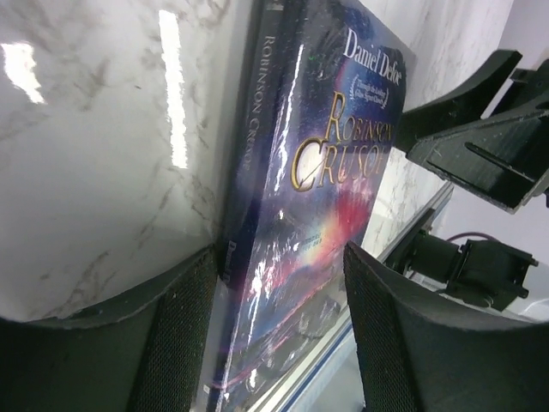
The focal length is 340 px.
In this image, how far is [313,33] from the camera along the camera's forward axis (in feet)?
0.391

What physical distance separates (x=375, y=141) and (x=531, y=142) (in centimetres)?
9.5

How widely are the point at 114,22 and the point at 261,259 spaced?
0.321 ft

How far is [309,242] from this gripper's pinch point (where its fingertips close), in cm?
3.1

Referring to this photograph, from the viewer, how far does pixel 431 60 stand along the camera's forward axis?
11.85 inches

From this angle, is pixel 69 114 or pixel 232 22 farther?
pixel 232 22

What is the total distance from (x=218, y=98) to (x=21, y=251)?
0.248 feet

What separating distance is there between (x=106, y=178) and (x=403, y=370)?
3.66 inches

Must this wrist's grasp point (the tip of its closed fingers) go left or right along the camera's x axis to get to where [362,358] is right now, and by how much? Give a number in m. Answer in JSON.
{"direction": "right", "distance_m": 0.030}

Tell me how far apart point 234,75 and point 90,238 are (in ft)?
0.242

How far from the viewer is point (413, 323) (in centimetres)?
7.0

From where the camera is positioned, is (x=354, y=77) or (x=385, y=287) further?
(x=354, y=77)

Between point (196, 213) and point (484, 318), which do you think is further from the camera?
point (196, 213)

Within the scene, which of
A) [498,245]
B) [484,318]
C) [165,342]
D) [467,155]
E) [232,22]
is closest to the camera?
[484,318]

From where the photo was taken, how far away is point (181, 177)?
0.391 feet

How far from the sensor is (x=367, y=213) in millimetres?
244

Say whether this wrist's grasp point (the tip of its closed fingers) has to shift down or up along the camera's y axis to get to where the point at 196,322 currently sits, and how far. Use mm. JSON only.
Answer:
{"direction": "down", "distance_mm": 23}

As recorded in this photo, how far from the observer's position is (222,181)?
0.451ft

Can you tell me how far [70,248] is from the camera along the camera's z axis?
0.314ft

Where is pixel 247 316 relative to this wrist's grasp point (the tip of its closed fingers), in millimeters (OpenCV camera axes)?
(-13, 31, 3)

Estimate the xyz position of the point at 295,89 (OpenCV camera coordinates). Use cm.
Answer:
(0.6, -4.3, 12.1)

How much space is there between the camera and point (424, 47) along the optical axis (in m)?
0.276

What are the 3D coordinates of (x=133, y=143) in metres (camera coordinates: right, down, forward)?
(-0.044, -0.019, 0.100)

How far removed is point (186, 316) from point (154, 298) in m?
0.027

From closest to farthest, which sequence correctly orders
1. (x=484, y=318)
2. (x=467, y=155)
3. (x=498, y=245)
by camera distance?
(x=484, y=318) < (x=467, y=155) < (x=498, y=245)

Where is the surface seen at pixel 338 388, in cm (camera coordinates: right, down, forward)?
(8.4, 25.6, 47.2)

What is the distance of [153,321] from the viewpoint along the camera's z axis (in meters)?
0.082
